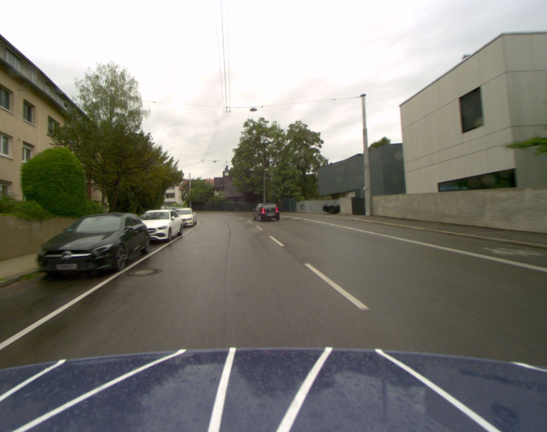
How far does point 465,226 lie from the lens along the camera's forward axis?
13042mm

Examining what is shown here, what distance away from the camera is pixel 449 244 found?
1031 centimetres

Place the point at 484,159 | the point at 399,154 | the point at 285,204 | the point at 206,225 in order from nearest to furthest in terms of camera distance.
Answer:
the point at 484,159 → the point at 206,225 → the point at 399,154 → the point at 285,204

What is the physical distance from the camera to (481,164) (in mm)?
14149

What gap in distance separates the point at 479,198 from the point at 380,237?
12.8 ft

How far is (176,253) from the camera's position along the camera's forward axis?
969 centimetres

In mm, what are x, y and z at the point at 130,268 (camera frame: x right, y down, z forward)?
(-4056, 1485, 7497)

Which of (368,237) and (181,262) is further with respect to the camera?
(368,237)

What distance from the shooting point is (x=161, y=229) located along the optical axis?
11.6m

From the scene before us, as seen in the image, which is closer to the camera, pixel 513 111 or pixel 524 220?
pixel 524 220

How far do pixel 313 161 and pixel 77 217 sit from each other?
1372 inches

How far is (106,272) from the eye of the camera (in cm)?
593

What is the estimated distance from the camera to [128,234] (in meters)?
7.26

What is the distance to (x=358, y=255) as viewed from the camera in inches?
348

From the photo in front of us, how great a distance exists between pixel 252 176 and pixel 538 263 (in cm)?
4020

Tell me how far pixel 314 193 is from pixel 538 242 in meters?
35.8

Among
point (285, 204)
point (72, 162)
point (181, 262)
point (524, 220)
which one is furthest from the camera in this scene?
point (285, 204)

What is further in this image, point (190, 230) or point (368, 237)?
point (190, 230)

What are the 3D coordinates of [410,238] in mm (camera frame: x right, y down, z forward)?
(5000, 844, 11656)

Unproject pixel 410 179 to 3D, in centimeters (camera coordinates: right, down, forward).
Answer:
(833, -234, 1919)

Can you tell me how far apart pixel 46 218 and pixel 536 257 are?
1429 centimetres

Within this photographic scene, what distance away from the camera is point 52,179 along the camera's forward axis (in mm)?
8753

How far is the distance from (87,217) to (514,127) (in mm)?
18127
